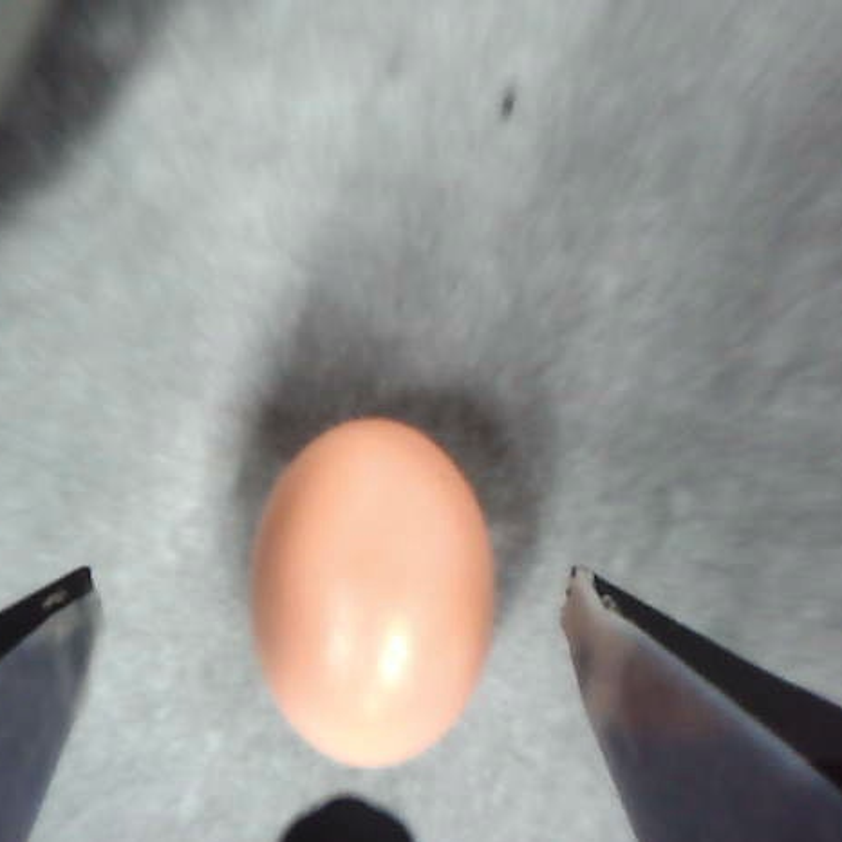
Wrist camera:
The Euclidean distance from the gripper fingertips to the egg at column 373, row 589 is 0.3 inches.
